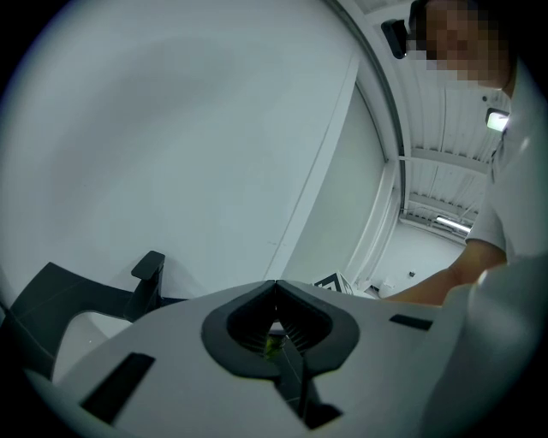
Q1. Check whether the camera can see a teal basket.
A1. Nope.

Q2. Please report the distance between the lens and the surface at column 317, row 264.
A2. 1.025 meters.

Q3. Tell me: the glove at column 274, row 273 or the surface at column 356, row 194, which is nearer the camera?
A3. Not in the image.

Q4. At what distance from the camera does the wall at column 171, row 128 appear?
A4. 0.213 meters.

